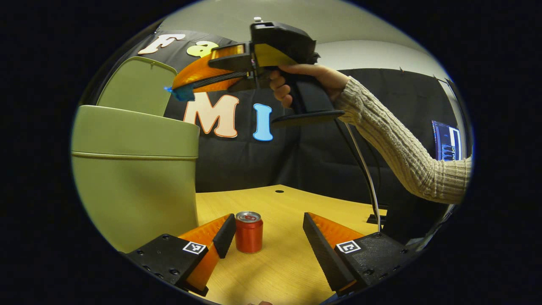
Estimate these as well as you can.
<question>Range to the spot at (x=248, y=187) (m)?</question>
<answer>0.890 m</answer>
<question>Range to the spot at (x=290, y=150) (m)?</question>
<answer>1.120 m</answer>
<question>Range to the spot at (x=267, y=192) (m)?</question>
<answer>0.804 m</answer>
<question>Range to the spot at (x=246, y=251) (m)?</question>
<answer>0.198 m</answer>
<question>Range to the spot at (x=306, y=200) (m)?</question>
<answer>0.647 m</answer>
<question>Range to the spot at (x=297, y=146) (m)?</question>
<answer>1.187 m</answer>
